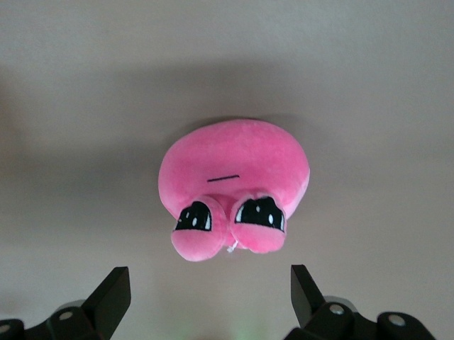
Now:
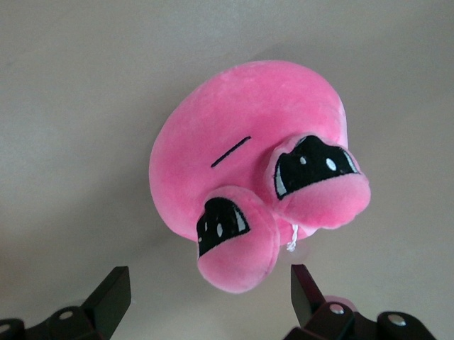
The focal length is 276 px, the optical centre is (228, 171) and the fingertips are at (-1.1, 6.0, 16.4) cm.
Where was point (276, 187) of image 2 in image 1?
[236, 215]
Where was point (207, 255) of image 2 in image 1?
[180, 231]
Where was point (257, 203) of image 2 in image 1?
[222, 218]
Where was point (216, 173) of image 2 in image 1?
[208, 186]
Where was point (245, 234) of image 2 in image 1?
[207, 232]
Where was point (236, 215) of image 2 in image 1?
[207, 218]
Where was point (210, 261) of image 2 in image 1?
[180, 235]
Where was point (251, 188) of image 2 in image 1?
[223, 207]
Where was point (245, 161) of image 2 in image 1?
[229, 189]
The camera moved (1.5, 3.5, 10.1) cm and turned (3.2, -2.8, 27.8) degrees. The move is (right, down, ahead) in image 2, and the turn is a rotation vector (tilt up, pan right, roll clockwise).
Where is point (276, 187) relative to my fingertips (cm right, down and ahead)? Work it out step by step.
In image 1: (236, 215)
Lens distortion: small
Corrected for the turn = (236, 215) rotated by (-3.2, 2.8, -27.8) degrees = (273, 218)
Disparity in y = 218 - 187 = 31 px
Pixels from centre = 218 - 171 = 47 px
Depth = (focal length * move down - pixels from centre * move ahead) / disparity = (276 * 3.5 - 47 * 10.1) / 31 = (966 - 474.7) / 31 = 491.3 / 31 = 15.8 cm
Right of the camera = (x - centre x) * depth / focal length = (276 - 228) * 15.8 / 276 = 2.7 cm
Down from the camera = (y - centre y) * depth / focal length = (187 - 171) * 15.8 / 276 = 0.9 cm
From the fingertips = (right, down, depth) - fingertips = (2.7, 0.9, 15.8) - (-1.1, 6.0, 16.4) = (3.8, -5.1, -0.6) cm
Between the fingers? no
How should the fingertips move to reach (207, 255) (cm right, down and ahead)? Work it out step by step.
In image 1: (180, 231)
Lens distortion: small
Corrected for the turn = (180, 231) rotated by (-3.2, 2.8, -27.8) degrees = (230, 259)
Disparity in x = 230 - 207 = 23 px
Pixels from centre = 230 - 228 = 2 px
Depth = (focal length * move right - pixels from centre * move ahead) / disparity = (276 * 1.5 - 2 * 10.1) / 23 = (414 - 20.2) / 23 = 393.8 / 23 = 17.1 cm
Right of the camera = (x - centre x) * depth / focal length = (207 - 228) * 17.1 / 276 = -1.3 cm
Down from the camera = (y - centre y) * depth / focal length = (255 - 171) * 17.1 / 276 = 5.2 cm
From the fingertips = (right, down, depth) - fingertips = (-1.3, 5.2, 17.1) - (-1.1, 6.0, 16.4) = (-0.2, -0.8, 0.7) cm
Between the fingers? maybe
